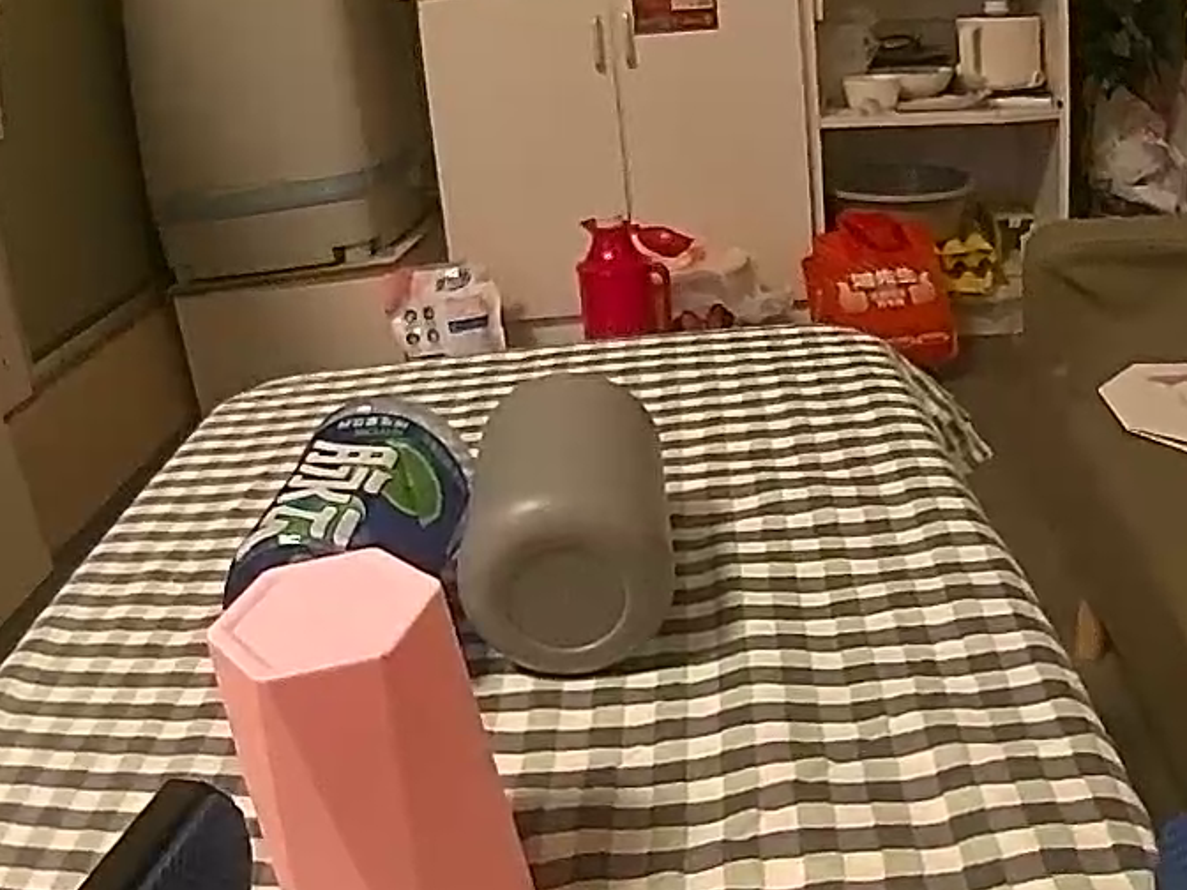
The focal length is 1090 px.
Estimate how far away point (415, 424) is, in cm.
39.2
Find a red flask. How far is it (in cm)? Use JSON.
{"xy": [626, 294], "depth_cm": 168.3}
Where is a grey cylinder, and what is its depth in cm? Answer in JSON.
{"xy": [567, 532], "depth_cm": 33.0}
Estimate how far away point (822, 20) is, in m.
1.86
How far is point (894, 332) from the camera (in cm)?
187.8
